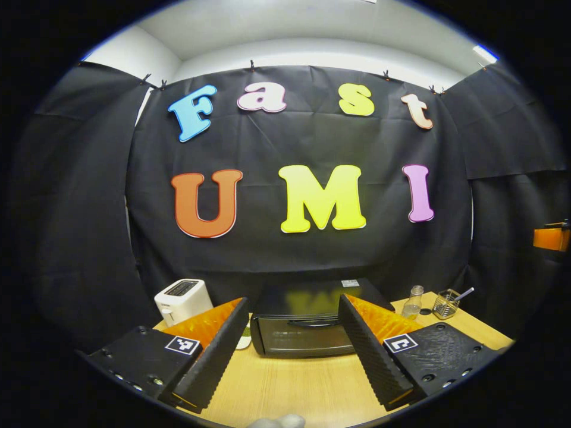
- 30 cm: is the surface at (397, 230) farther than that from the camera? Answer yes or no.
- Yes.
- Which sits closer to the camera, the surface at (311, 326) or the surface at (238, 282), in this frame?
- The surface at (311, 326).
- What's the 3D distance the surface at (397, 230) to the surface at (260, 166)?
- About 62.3 cm.
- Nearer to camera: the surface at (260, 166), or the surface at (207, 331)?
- The surface at (207, 331).
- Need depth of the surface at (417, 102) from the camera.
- About 67.1 cm.
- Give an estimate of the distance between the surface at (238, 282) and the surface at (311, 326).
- About 42.1 cm.
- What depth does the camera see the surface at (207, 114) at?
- About 69.2 cm.
